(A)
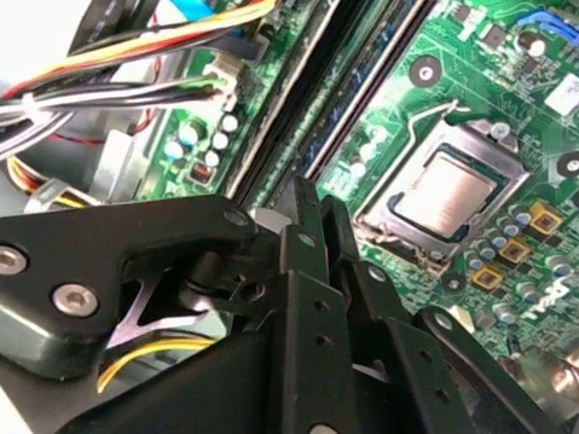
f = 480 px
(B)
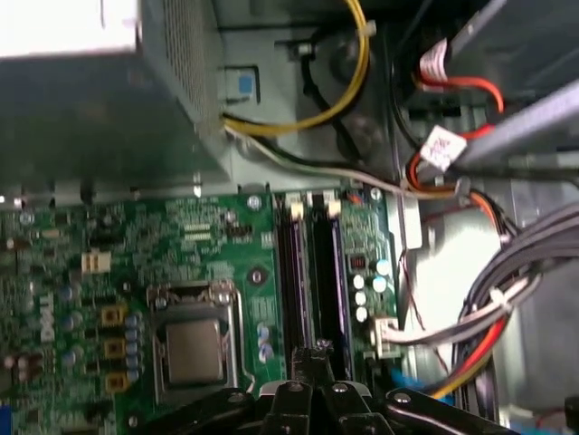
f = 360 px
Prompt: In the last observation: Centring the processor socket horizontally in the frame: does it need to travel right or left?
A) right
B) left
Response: A)

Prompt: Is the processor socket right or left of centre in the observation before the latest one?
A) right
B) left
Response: A)

